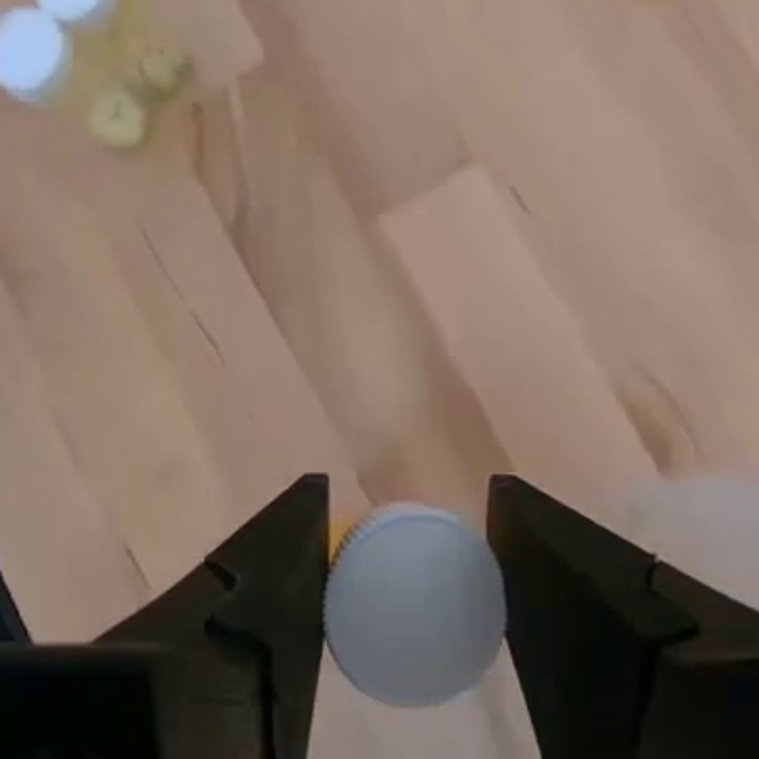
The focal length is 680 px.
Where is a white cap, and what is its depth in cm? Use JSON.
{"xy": [414, 597], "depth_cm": 9.6}
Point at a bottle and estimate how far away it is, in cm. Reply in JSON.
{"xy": [57, 81], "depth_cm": 21.5}
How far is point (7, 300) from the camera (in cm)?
27.8
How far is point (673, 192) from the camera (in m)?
0.232
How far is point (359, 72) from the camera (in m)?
0.256
